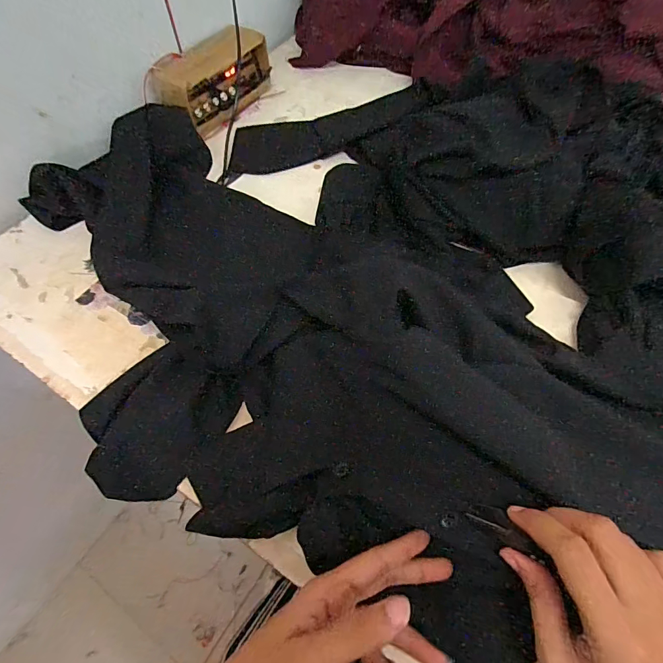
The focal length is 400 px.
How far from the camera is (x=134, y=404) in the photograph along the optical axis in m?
0.385

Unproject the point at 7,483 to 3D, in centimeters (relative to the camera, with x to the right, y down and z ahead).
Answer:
(-65.5, 30.7, 81.7)

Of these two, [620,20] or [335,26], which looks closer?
[620,20]

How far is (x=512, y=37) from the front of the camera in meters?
0.606

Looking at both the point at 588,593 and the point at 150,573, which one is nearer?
the point at 588,593

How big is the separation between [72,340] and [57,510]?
0.769 metres

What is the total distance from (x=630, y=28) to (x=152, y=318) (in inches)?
29.44

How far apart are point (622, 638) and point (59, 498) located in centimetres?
112.4

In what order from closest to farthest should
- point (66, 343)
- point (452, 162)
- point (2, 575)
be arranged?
point (66, 343), point (452, 162), point (2, 575)

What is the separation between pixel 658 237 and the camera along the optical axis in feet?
1.396

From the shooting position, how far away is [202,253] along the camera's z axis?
434 millimetres

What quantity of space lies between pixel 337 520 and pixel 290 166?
1.547ft

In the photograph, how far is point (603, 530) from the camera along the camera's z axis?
0.724 feet

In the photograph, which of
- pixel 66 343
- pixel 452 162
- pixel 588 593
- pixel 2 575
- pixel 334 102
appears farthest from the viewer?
pixel 2 575

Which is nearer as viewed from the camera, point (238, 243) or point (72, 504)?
point (238, 243)

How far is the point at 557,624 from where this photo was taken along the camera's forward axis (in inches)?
8.88

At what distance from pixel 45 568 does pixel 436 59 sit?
1337 mm

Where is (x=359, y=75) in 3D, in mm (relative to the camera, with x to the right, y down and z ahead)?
(47, -430, 679)

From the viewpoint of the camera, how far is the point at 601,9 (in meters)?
0.584

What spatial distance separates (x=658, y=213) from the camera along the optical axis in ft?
1.438

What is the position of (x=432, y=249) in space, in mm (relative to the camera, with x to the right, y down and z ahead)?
(110, -89, 442)

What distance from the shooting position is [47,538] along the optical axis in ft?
3.131

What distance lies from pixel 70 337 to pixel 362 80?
0.585 metres
